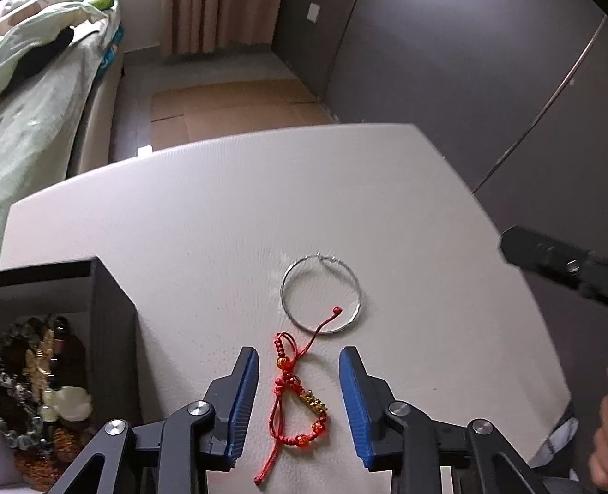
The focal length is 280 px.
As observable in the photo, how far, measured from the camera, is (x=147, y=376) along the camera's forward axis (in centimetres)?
12.5

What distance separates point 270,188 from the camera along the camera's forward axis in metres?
0.209

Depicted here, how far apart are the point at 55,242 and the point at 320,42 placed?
123.0 cm

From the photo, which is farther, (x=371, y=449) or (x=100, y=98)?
(x=100, y=98)

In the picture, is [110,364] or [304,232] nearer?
[110,364]

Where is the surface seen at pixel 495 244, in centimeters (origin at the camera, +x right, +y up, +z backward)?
(18.9, 0.8, -23.6)

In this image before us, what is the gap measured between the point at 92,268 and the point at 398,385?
0.568 ft

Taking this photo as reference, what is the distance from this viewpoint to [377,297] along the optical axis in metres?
0.181

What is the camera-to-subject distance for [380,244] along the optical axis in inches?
8.02

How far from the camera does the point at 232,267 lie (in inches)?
6.70

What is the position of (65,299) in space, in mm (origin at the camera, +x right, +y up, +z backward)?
(-123, -23, -106)

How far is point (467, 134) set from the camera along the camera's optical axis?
56.8cm

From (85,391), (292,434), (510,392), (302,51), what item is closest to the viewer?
(85,391)

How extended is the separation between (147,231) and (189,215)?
0.032m

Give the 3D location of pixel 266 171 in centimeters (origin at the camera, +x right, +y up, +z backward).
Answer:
(-2.9, 5.9, -21.8)

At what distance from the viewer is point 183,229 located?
0.176 metres

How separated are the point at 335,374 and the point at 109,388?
117 mm

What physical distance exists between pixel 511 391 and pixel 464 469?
0.172m

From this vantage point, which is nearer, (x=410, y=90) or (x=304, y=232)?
(x=304, y=232)

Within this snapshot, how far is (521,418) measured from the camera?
5.77 inches

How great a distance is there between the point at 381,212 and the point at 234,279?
126 mm

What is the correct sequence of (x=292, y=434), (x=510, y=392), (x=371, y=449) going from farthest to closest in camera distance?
(x=510, y=392), (x=292, y=434), (x=371, y=449)

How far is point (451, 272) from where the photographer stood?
0.206 meters
